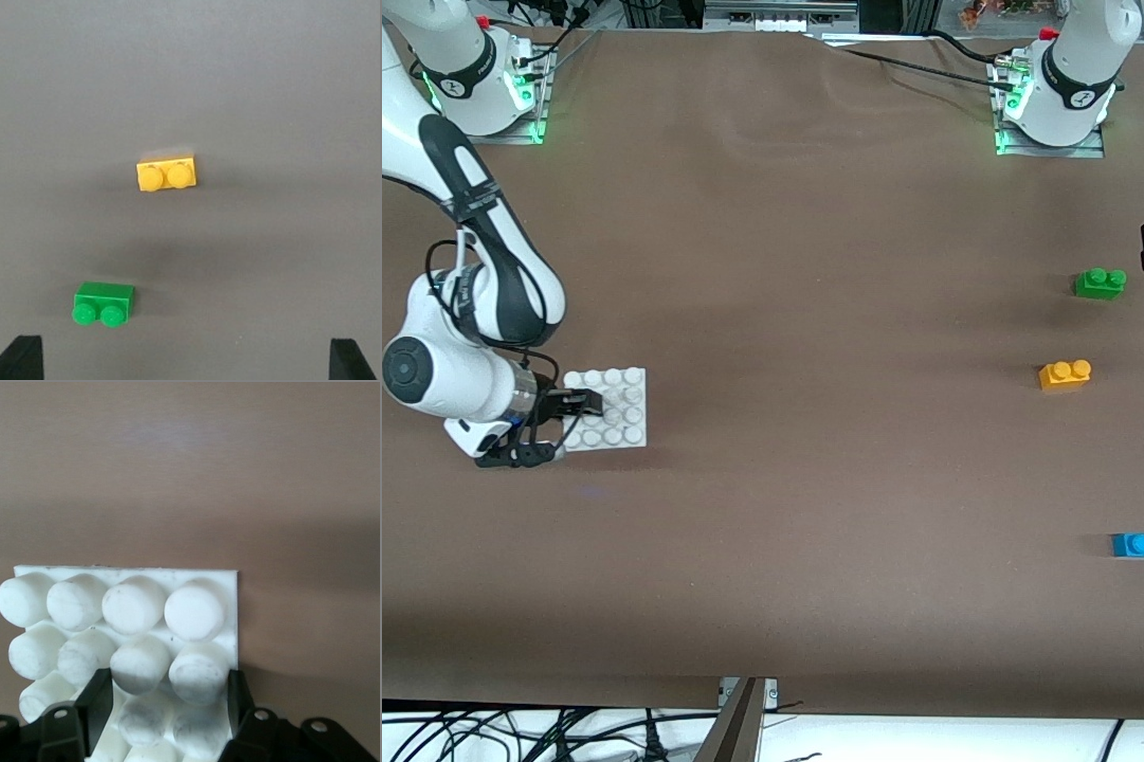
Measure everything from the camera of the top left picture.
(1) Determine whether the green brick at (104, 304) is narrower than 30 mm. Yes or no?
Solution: no
